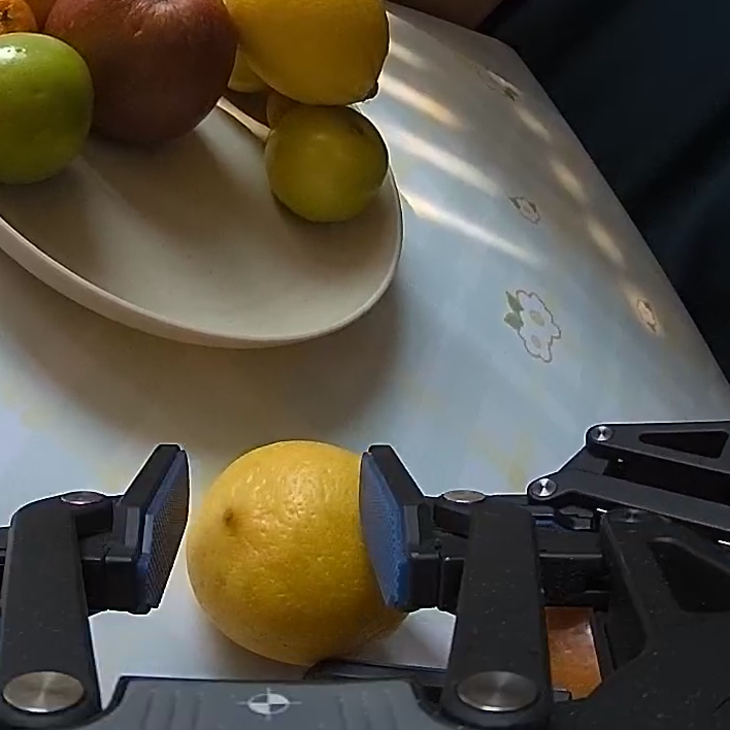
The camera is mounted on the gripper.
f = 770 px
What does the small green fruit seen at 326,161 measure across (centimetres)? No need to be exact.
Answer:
I'd say 5 centimetres.
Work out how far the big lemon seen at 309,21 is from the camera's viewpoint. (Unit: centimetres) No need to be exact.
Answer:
25 centimetres, roughly.
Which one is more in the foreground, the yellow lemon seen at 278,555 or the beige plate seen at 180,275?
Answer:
The yellow lemon sits closer.
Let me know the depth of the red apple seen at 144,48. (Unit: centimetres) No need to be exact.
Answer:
That's 24 centimetres.
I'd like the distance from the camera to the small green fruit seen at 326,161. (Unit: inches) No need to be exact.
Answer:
That's 11 inches.
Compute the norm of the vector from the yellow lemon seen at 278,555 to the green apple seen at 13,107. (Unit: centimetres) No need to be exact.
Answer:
I get 14 centimetres.
